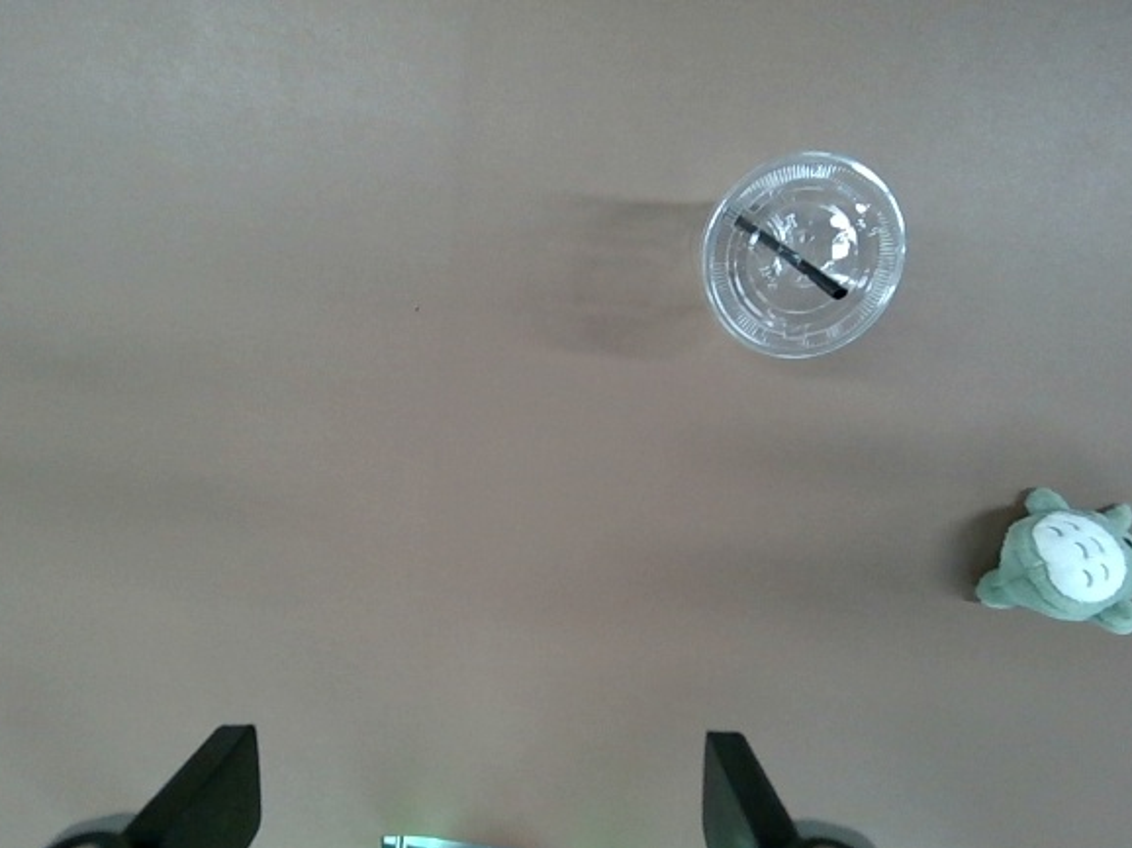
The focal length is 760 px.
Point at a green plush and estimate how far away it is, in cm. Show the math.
Pixel: (1072, 563)
Endpoints: (1058, 617), (1081, 511)
Size in pixels = √((1081 − 1058)² + (617 − 511)²) = 108 px
Real size ≈ 7.3 cm
Distance = focal length × real size / size in pixels = 760 × 7.3 / 108 = 51.4 cm
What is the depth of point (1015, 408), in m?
0.532
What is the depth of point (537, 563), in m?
0.588
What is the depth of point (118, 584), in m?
0.611
